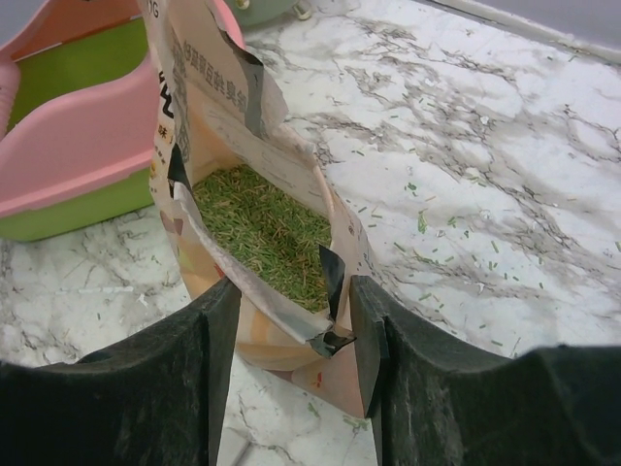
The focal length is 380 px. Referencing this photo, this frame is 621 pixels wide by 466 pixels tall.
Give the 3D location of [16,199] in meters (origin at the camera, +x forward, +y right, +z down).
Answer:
(0.349, -0.273, -0.033)

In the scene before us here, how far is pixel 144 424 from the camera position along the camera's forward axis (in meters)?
0.06

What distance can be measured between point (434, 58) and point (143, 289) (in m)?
0.43

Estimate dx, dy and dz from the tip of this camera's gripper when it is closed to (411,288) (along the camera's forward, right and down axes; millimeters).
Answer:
(173, 91, 27)

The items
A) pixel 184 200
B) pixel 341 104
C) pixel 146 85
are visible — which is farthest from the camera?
pixel 341 104

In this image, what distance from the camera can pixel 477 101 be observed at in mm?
420

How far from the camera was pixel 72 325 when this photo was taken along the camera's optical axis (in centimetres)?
36.6

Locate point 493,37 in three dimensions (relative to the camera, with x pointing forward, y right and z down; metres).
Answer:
(0.472, 0.226, -0.246)

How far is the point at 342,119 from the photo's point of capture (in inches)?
17.45

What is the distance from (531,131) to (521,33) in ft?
0.56

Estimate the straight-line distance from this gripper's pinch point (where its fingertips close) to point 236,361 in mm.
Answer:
198

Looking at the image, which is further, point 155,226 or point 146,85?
point 155,226

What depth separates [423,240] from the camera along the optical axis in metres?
0.34

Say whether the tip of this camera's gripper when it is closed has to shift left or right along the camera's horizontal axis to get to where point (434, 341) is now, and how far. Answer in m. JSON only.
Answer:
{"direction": "right", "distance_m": 0.033}

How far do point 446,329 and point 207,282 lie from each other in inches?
7.37

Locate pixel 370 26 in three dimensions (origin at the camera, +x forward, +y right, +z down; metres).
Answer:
(0.532, 0.081, -0.292)

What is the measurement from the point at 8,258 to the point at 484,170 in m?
0.53

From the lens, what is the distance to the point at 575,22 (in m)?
0.45

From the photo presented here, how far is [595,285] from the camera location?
29.5 centimetres

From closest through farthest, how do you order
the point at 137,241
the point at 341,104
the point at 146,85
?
the point at 146,85 < the point at 137,241 < the point at 341,104

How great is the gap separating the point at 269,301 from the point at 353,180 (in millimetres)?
278

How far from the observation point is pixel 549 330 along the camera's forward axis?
0.28 m

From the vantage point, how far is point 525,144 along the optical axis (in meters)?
0.38

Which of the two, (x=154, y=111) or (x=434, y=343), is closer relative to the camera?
(x=434, y=343)

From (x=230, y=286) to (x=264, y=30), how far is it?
0.56m

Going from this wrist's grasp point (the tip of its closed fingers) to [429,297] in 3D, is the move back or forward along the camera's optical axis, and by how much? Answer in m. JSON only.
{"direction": "forward", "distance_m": 0.166}

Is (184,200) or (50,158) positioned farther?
(50,158)
